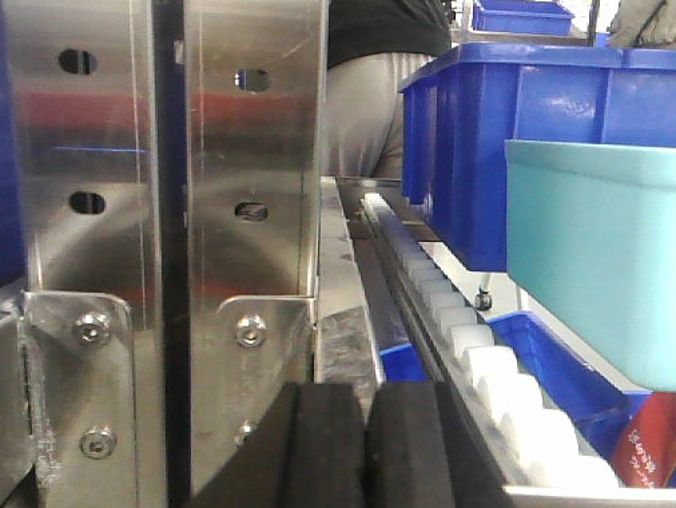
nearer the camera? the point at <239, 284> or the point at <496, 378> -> That would be the point at <239, 284>.
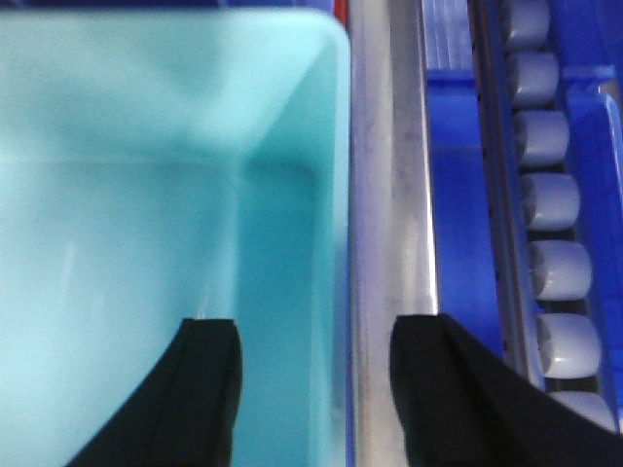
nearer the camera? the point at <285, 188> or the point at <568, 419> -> That would be the point at <568, 419>.
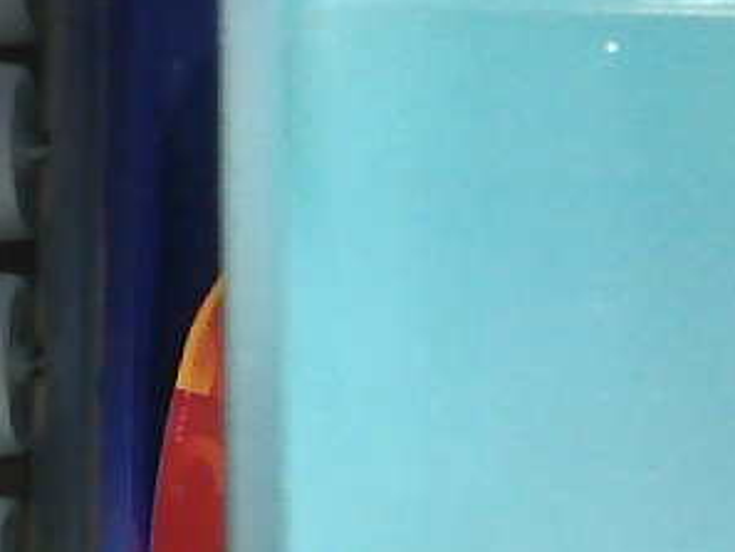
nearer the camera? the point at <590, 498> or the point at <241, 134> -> That would be the point at <241, 134>.
